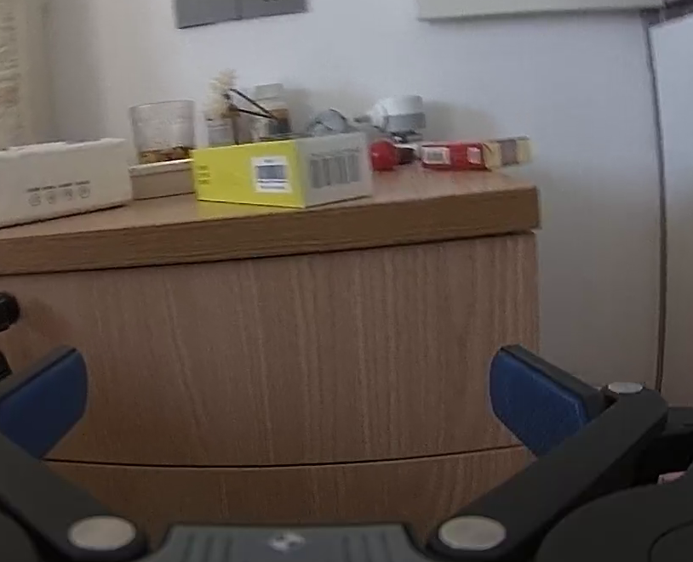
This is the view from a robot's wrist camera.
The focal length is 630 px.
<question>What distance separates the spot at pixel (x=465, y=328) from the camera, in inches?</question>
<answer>approx. 14.9in</answer>
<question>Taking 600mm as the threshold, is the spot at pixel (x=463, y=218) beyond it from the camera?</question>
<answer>no</answer>
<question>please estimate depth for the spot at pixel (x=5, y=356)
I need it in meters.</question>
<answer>approx. 0.395m</answer>
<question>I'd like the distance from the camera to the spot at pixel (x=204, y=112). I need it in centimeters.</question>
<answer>approx. 71.4cm</answer>
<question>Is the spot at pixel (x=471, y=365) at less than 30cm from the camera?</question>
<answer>no</answer>
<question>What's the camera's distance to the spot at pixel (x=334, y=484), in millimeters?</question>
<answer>approx. 405mm</answer>
